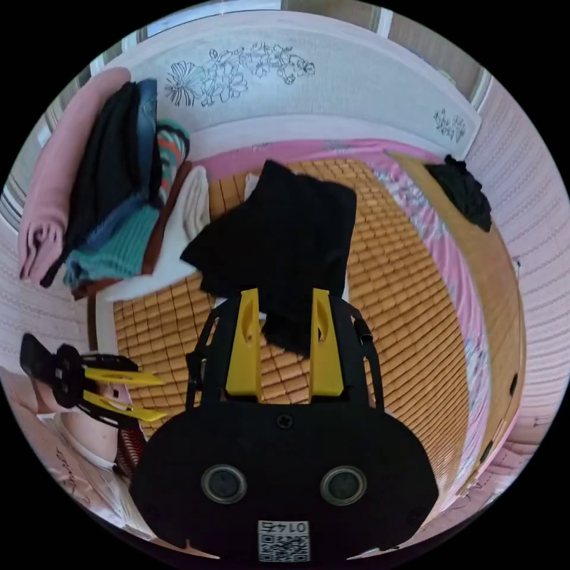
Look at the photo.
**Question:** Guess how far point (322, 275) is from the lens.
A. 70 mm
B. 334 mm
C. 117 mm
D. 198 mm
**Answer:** B.

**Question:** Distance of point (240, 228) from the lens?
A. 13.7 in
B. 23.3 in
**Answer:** A.

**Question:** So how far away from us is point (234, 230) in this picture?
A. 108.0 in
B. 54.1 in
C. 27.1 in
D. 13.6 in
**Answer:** D.

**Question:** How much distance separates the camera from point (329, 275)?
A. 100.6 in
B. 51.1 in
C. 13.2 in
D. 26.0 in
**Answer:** C.

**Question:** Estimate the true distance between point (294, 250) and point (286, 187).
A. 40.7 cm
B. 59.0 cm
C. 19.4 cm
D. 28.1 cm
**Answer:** C.

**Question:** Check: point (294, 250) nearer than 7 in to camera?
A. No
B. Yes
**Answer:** A.

